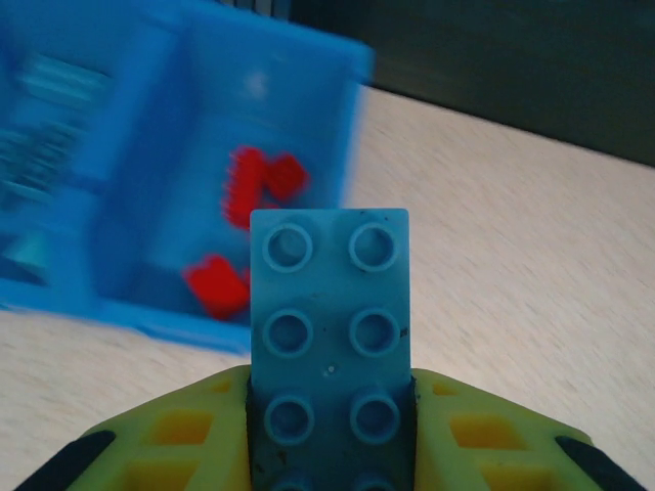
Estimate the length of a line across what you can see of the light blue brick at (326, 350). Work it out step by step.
Real span ≈ 3.0 cm
Endpoints: (252, 350), (409, 350)
Span in the image = 409 - 252 = 157 px
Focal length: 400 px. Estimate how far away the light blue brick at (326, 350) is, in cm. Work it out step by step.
Depth = focal length * real span / span in the image = 400 * 3.0 / 157 = 7.6 cm
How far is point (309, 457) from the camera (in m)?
0.07
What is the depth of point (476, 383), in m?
0.34
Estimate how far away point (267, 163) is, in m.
0.35
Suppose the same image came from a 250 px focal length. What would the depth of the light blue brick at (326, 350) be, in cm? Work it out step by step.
Depth = focal length * real span / span in the image = 250 * 3.0 / 157 = 4.8 cm
